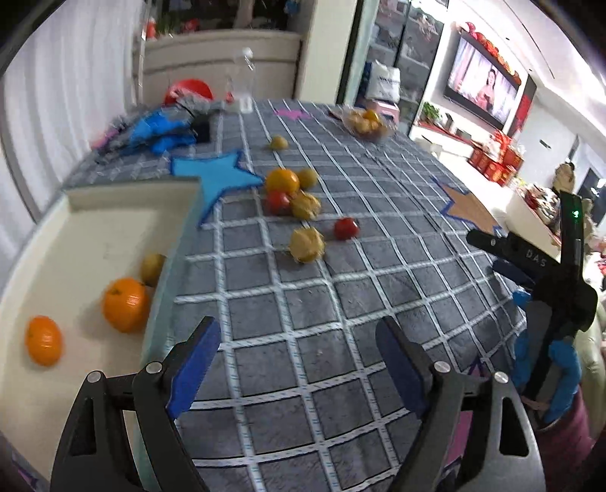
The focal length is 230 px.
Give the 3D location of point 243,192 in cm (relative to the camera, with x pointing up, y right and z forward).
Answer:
(7.4, -6.1, 24.9)

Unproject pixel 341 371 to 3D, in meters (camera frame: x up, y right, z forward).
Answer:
(-0.076, 0.029, 0.141)

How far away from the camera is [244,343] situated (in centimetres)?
14.7

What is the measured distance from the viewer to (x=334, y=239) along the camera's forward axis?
0.723 ft

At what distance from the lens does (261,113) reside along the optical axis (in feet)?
1.51

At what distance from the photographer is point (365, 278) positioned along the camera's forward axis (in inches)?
7.70

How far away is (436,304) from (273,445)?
18.0 centimetres

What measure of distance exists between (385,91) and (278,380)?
6.407ft

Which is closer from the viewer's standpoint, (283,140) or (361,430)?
(361,430)

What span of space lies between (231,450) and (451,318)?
20.9 centimetres

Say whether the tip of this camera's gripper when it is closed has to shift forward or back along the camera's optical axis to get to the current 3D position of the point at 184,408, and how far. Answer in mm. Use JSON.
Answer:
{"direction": "back", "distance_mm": 67}

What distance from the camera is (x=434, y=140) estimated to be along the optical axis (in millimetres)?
2123

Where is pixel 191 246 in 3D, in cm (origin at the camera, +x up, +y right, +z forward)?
(1.1, -9.3, 19.1)

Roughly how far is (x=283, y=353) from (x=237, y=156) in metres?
0.27

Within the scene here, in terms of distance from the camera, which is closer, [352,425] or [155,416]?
[155,416]

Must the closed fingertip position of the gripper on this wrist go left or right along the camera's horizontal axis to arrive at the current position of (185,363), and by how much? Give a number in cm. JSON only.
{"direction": "left", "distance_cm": 4.1}

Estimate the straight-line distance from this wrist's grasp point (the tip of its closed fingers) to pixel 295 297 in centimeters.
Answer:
4.5

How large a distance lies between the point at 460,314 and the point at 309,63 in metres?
1.59

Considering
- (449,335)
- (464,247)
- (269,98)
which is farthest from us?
(269,98)

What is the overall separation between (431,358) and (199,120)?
0.43 metres

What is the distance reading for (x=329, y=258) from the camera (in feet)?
0.67

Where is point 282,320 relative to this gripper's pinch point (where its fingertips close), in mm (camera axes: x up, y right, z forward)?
(-9, -10, 30)

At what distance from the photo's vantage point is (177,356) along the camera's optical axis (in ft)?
0.24

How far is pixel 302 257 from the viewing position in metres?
0.18

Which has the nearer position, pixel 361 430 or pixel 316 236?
pixel 361 430

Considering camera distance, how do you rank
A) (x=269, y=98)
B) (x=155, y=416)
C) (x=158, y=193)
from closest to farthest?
1. (x=155, y=416)
2. (x=158, y=193)
3. (x=269, y=98)

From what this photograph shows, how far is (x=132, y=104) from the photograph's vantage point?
0.97m
